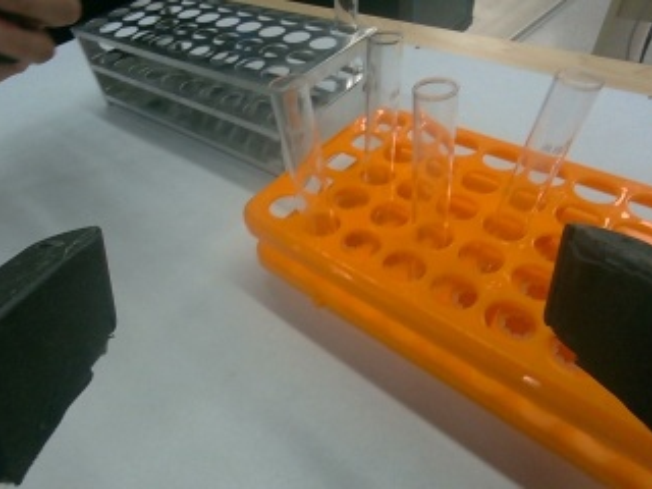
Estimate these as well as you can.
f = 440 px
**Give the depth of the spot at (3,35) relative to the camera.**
Around 20.1 cm

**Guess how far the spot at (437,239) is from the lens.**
Around 19.7 cm

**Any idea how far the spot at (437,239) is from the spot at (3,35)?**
Around 22.5 cm

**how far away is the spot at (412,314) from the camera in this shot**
Around 17.5 cm

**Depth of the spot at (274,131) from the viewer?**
Around 27.8 cm

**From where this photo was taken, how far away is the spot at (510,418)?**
Around 17.4 cm

